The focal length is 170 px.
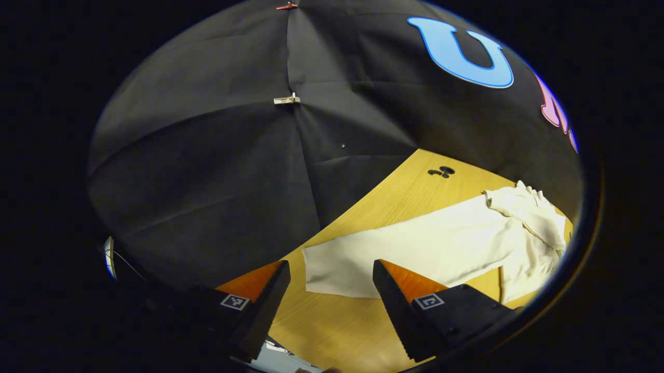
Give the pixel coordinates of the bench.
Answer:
(332,332)

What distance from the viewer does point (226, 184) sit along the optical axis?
0.477 m

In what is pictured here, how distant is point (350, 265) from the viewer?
0.684 ft

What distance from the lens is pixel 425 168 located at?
1.539ft

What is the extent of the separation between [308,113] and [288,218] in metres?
0.482

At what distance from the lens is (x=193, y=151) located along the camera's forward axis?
0.363 meters

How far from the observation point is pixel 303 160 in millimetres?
622

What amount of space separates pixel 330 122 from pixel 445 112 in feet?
1.409

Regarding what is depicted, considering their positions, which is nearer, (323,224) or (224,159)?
(224,159)

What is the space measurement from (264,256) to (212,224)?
0.951 feet

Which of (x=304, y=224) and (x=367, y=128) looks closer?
(x=367, y=128)

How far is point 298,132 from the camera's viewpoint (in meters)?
0.574

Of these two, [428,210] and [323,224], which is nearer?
[428,210]

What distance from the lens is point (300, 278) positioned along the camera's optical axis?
0.199 meters

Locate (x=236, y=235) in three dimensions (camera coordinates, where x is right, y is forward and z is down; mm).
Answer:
(-365, 546, 203)

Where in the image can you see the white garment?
(529,223)

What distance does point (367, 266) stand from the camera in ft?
0.668

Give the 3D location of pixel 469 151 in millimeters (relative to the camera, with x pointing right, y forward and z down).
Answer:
(505, 433, -161)

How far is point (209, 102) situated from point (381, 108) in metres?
0.597
